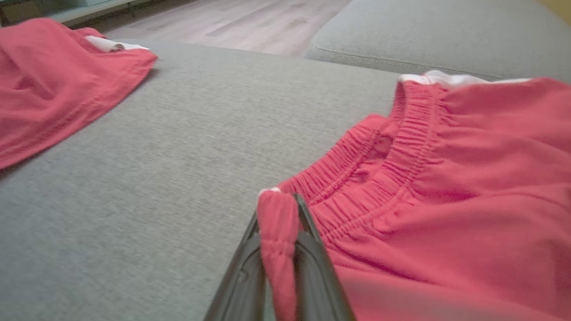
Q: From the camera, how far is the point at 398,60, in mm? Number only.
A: 411
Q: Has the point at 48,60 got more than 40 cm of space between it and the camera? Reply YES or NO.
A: NO
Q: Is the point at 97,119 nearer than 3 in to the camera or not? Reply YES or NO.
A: NO
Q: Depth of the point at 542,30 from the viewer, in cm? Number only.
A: 45.6
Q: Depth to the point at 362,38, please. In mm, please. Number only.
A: 445
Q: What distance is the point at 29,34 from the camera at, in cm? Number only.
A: 20.9
